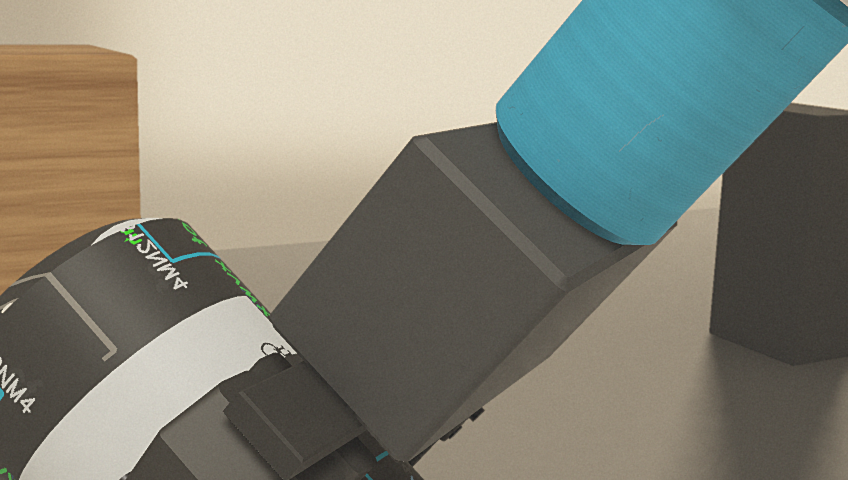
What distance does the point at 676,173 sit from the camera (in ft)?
0.669

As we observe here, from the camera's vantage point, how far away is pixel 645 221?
8.27 inches

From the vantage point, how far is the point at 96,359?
9.71 inches

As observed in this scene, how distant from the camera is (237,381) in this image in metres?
0.206

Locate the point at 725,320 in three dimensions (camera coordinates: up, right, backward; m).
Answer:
(-0.238, 0.892, -3.442)

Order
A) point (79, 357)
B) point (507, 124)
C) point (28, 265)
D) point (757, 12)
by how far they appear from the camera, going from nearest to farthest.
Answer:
point (757, 12)
point (507, 124)
point (79, 357)
point (28, 265)

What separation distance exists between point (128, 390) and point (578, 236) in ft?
0.337

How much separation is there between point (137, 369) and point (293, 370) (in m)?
0.053

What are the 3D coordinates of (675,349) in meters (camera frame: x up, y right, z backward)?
(-0.315, 0.722, -3.343)

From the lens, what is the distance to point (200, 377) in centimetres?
24.8

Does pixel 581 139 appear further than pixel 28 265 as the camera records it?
No

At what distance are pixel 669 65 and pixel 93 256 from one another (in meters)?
0.133

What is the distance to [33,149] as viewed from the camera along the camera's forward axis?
44.27 inches

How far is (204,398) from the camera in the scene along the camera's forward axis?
20.0 centimetres

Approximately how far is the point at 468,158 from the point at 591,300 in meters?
0.053

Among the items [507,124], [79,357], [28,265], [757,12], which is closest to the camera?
[757,12]

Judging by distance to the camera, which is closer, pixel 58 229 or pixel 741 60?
pixel 741 60

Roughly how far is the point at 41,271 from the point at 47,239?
0.939 m

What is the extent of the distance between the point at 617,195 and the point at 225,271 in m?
0.110

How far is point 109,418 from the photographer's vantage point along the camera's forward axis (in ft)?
0.799

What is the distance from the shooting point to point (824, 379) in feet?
10.231

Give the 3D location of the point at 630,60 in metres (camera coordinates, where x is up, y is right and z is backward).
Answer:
(0.030, 0.035, -0.197)
